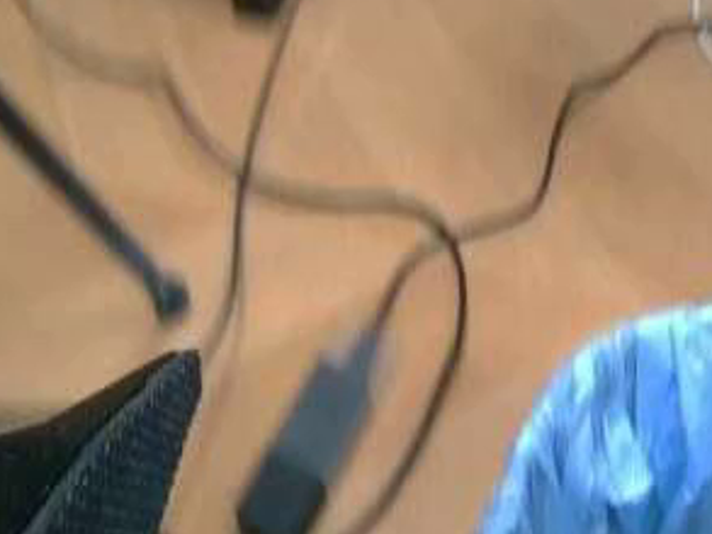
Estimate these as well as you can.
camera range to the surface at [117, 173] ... 89.6 centimeters
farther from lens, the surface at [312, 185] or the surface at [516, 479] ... the surface at [312, 185]
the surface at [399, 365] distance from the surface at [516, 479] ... 36.3 centimeters
